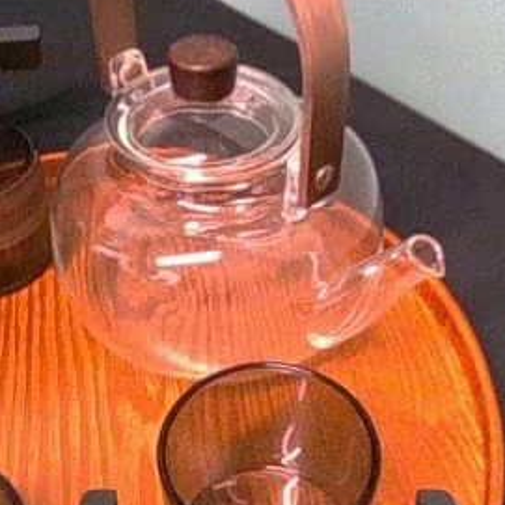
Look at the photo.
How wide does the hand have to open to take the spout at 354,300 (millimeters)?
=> 19 millimeters
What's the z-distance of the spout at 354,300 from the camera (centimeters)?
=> 27.0 centimeters
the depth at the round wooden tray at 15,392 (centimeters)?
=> 31.0 centimeters
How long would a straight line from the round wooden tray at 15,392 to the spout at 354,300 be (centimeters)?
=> 14.8 centimeters
